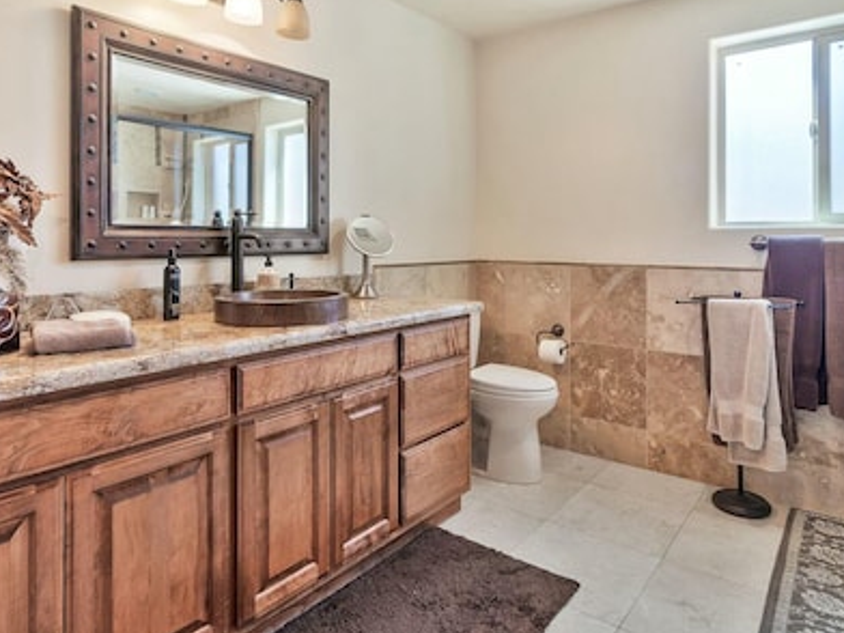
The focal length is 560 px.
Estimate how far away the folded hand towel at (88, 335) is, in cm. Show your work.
Edge pixels: (29, 339), (133, 331)
Actual span: about 24.5 cm
Span in the image = sqrt((133 - 29)^2 + (339 - 331)^2) = 104 px
Depth = focal length * actual span / span in the image = 560 * 24.5 / 104 = 131.9 cm
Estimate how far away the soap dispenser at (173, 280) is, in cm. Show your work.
Edge pixels: (172, 249), (171, 321)
Actual span: about 23.1 cm
Span in the image = sqrt((172 - 171)^2 + (321 - 249)^2) = 72 px
Depth = focal length * actual span / span in the image = 560 * 23.1 / 72 = 179.7 cm
